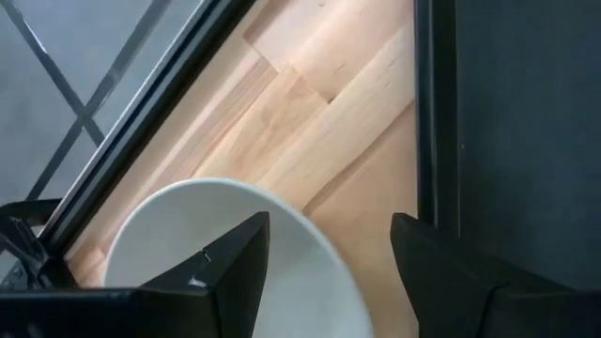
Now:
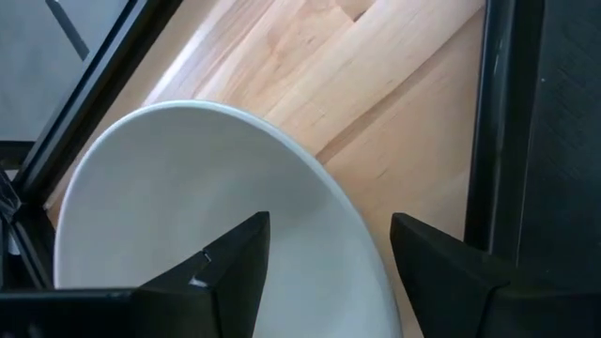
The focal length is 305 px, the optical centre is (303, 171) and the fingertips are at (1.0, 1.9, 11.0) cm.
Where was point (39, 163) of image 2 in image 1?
[62, 226]
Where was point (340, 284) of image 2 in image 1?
[330, 311]
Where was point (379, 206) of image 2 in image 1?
[356, 245]
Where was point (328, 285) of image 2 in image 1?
[320, 313]
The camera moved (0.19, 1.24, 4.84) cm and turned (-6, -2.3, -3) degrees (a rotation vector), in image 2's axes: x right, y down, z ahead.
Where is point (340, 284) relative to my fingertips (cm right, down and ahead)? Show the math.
Same point in image 1: (330, 311)
Lens distortion: small
With the camera's turn undone = (330, 311) rotated by (6, 2.3, 3) degrees = (335, 276)
Shift in y = 276 - 284 = -8 px, too small to triangulate
Depth ≈ 16.3 cm
Right of the camera = (x - centre x) * depth / focal length = (340 - 303) * 16.3 / 305 = 2.0 cm
Down from the camera = (y - centre y) * depth / focal length = (284 - 171) * 16.3 / 305 = 6.0 cm
From the fingertips = (right, down, depth) - fingertips = (2.0, 6.0, 16.3) - (1.0, 1.9, 11.0) = (1.0, 4.1, 5.3) cm
Between the fingers? no
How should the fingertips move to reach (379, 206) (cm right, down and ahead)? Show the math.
Same point in image 1: (356, 245)
Lens distortion: small
With the camera's turn undone = (356, 245) rotated by (6, 2.3, 3) degrees = (364, 215)
Shift in x = 364 - 379 = -15 px
Pixels from centre = 364 - 303 = 61 px
Depth = (focal length * move right - pixels from centre * move ahead) / shift = (305 * 0.19 - 61 * 4.84) / (-15) = (57.95 - 295.24) / (-15) = -237.29 / (-15) = 15.8 cm
Right of the camera = (x - centre x) * depth / focal length = (379 - 303) * 15.8 / 305 = 3.9 cm
Down from the camera = (y - centre y) * depth / focal length = (206 - 171) * 15.8 / 305 = 1.8 cm
From the fingertips = (right, down, depth) - fingertips = (3.9, 1.8, 15.8) - (1.0, 1.9, 11.0) = (2.9, -0.1, 4.8) cm
Between the fingers? no
